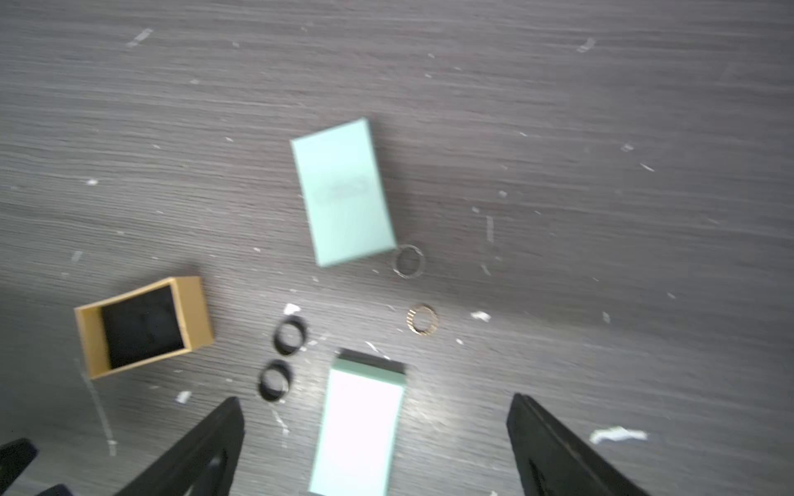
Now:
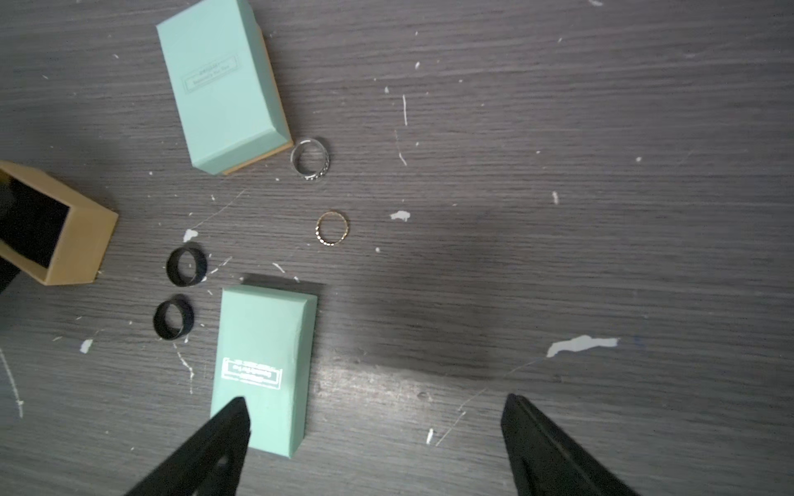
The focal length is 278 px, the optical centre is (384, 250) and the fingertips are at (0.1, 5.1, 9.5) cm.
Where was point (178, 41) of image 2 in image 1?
[313, 158]
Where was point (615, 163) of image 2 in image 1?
[652, 296]
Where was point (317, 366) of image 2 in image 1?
[400, 433]
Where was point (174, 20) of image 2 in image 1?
[310, 139]
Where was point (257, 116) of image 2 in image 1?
[379, 234]
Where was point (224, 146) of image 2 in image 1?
[347, 253]
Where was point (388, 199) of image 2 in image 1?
[471, 300]
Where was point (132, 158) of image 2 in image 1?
[239, 234]
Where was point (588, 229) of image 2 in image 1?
[629, 345]
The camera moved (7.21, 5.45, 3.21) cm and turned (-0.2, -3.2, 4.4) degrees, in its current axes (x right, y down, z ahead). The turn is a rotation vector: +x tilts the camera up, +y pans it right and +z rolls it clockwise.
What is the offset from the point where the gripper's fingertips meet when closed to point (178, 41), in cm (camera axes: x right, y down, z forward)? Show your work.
In image 1: (313, 158)
Lens distortion: small
Corrected for the turn = (313, 158) rotated by (0.2, 3.2, -4.4) degrees = (322, 163)
Shift in x = 322 − 178 = 144 px
Pixels from centre = 322 − 384 = -62 px
Depth = (focal length × move right − pixels from centre × move ahead) ÷ shift = (278 × 7.21 − (-62) × 3.21) ÷ 144 = (2004.38 − (-199.02)) ÷ 144 = 2203.4 ÷ 144 = 15.3 cm
Right of the camera ≈ -11.4 cm
Down from the camera ≈ -10.8 cm
From the fingertips = (right, down, depth) − fingertips = (-11.4, -10.8, 15.3) − (0.1, 5.1, 9.5) = (-11.5, -15.9, 5.8) cm
Between the fingers? no
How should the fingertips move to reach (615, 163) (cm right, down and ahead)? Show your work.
In image 1: (652, 296)
Lens distortion: small, but non-square pixels can throw off triangulation
Estimated depth ≈ 13.9 cm
Right of the camera ≈ 11.6 cm
Down from the camera ≈ -4.0 cm
From the fingertips = (right, down, depth) − fingertips = (11.6, -4.0, 13.9) − (0.1, 5.1, 9.5) = (11.5, -9.1, 4.4) cm
Between the fingers? no
